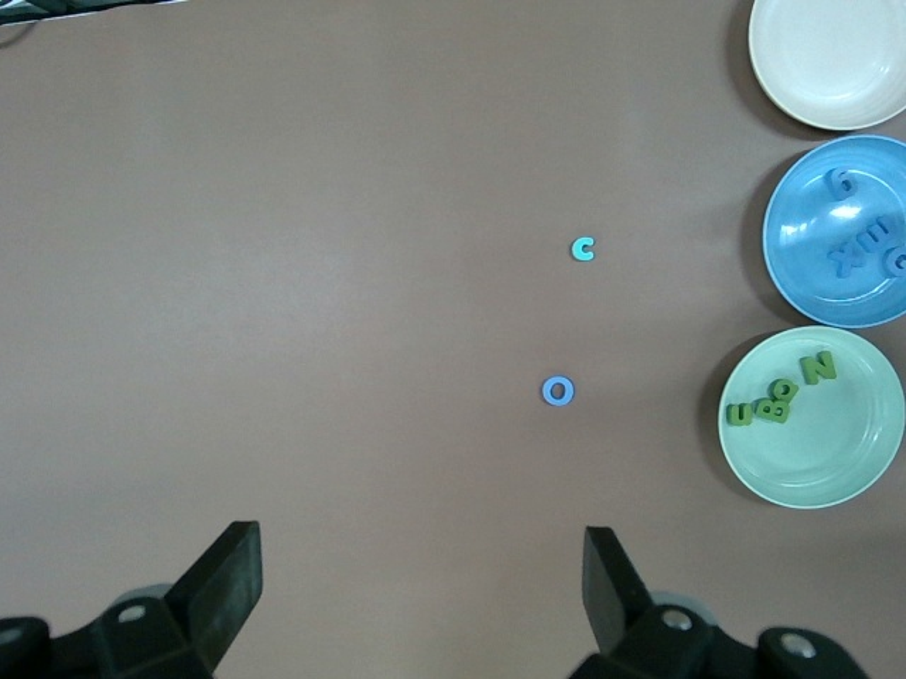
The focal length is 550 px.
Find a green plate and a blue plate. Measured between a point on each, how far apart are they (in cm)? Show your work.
Green plate: at (813, 460), depth ≈ 60.1 cm
Blue plate: at (835, 219), depth ≈ 58.0 cm
Offset across the image ≈ 26.2 cm
Depth offset = 60.1 − 58.0 = 2.1 cm
Total distance = √(offset across the image² + depth offset²) = √(26.2² + 2.1²) = 26.3 cm
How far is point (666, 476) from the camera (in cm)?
61.3
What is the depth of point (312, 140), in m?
0.590
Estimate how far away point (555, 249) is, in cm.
59.5
